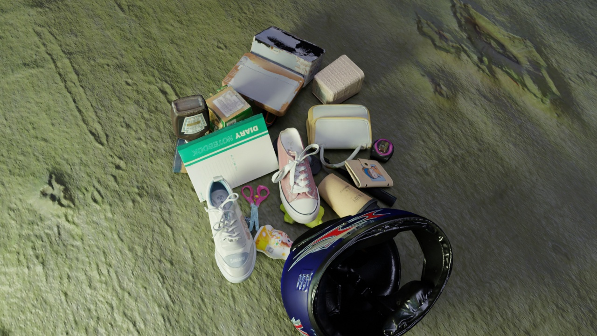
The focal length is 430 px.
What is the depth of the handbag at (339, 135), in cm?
108.6
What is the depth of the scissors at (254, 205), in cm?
99.6
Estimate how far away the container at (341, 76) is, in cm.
115.4
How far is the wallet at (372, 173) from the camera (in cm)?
104.9
